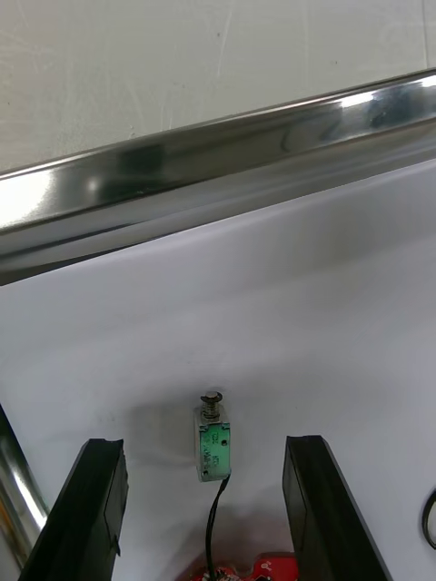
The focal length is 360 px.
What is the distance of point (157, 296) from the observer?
0.11 metres

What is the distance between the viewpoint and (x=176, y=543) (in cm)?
12.8

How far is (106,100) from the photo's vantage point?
9.9 cm

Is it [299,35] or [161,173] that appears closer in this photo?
[161,173]

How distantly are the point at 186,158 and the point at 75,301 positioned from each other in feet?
0.18

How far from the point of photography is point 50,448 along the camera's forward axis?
113mm

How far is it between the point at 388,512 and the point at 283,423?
0.07 meters

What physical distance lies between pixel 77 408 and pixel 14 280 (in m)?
0.04

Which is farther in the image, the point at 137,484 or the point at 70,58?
the point at 137,484

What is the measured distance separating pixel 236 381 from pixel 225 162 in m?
0.07

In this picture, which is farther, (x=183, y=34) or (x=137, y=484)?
(x=137, y=484)

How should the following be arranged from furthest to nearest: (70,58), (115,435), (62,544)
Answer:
(115,435) > (70,58) > (62,544)

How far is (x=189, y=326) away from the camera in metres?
0.11

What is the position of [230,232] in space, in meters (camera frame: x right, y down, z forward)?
(0.007, -0.015, 0.111)

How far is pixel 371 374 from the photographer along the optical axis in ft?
0.43

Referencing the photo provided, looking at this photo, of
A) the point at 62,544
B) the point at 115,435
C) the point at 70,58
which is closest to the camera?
the point at 62,544

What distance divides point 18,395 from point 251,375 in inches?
2.90

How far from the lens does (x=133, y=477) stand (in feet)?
0.39

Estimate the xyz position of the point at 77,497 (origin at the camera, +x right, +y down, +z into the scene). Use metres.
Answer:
(-0.029, 0.048, 0.079)

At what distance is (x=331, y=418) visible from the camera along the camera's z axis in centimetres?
13.0

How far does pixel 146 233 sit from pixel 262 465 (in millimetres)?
92

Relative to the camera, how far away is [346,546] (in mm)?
67

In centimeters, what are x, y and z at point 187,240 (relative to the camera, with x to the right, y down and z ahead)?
(-0.7, -1.3, 10.9)
